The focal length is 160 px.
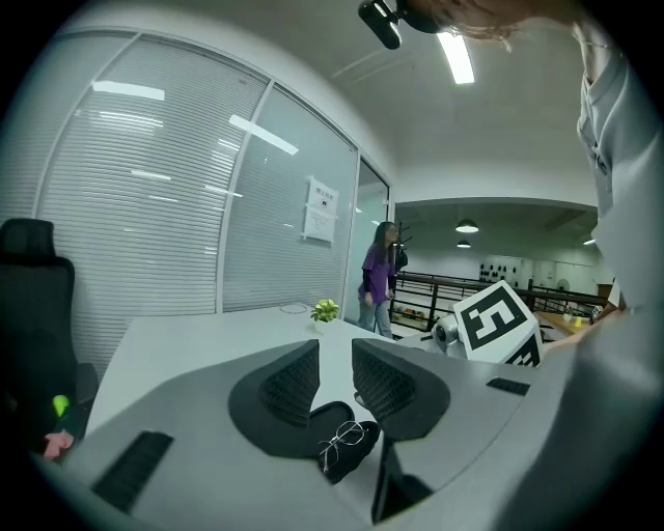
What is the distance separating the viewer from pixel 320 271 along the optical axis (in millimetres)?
1237

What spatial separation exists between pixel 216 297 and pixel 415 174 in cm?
276.5

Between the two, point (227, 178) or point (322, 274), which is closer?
point (227, 178)

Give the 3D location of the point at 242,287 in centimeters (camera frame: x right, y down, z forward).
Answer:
(-50.6, 13.0, 80.6)

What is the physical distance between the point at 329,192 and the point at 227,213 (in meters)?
0.795

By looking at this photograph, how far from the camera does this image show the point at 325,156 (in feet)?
3.729

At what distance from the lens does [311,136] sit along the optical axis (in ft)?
3.323

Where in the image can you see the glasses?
(348, 438)

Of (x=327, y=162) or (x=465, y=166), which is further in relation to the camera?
(x=465, y=166)

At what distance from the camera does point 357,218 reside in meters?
1.599

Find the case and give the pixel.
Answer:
(341, 462)

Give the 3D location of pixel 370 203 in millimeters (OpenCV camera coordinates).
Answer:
(466, -740, 1797)

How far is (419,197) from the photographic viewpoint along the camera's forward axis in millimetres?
2011

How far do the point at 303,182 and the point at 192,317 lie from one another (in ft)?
3.473

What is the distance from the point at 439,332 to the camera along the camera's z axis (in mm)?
145

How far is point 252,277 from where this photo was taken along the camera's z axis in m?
0.848

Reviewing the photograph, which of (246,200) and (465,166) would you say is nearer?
(246,200)

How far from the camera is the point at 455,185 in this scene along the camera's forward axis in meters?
1.686

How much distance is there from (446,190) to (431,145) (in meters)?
0.853
